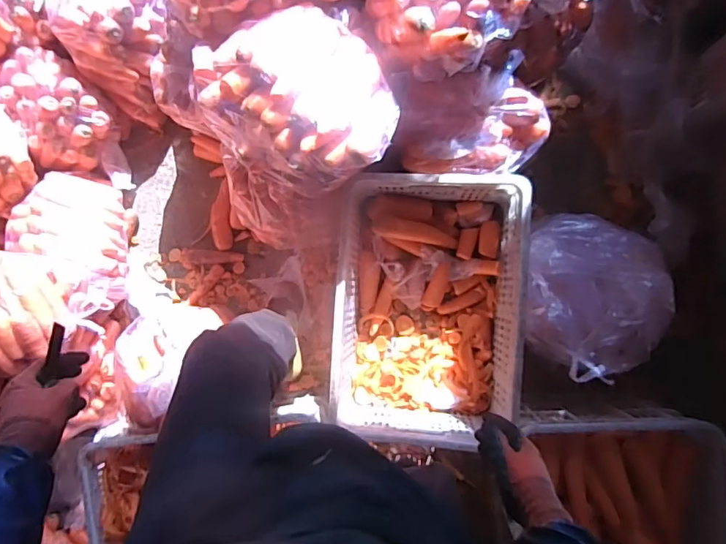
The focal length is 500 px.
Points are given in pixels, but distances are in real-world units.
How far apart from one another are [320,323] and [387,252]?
265mm

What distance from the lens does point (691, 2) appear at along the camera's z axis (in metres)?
1.12

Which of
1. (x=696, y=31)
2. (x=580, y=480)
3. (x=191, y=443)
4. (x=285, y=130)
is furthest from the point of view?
(x=696, y=31)

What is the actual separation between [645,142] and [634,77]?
0.14 m

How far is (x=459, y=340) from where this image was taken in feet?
4.06

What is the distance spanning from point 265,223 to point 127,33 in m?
0.56

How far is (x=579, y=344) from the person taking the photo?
992 millimetres

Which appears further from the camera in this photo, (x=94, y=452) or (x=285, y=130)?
(x=94, y=452)

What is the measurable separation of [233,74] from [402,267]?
56.6 centimetres

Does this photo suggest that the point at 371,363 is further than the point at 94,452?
Yes

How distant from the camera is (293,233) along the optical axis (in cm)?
111.8

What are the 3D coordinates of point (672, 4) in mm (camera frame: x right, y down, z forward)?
(700, -607, 1192)

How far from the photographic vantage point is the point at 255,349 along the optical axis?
0.75 metres

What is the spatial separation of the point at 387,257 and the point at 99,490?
2.711ft

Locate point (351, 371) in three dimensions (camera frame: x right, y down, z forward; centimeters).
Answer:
(-3.0, 24.9, 125.5)

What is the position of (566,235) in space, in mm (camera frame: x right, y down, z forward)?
(423, -76, 1083)

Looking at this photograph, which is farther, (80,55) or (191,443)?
(80,55)

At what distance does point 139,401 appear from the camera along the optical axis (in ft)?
3.25

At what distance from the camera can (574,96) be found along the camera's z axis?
4.149 feet

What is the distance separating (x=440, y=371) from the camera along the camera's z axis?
4.018 ft

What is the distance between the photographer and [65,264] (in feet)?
3.53

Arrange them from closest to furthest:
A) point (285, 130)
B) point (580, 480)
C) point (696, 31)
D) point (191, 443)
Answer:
point (191, 443) < point (285, 130) < point (580, 480) < point (696, 31)

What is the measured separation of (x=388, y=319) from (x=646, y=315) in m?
0.55
